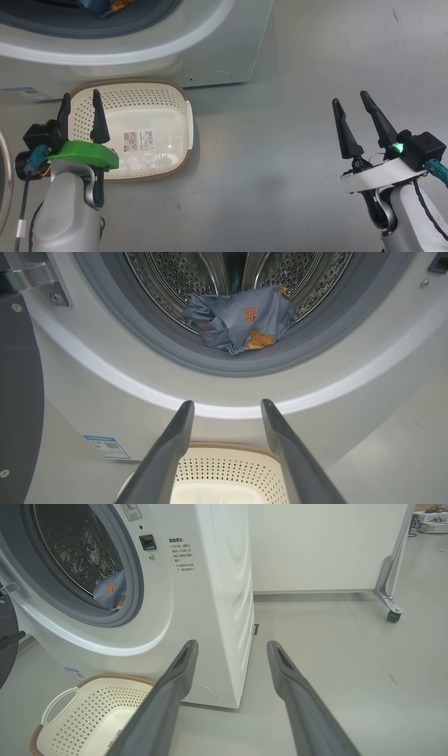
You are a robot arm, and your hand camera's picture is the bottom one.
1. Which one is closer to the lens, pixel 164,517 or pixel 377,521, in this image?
pixel 164,517
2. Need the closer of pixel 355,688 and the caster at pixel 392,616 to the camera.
pixel 355,688
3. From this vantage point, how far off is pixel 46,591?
38.3 cm
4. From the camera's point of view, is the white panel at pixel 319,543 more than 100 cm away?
no
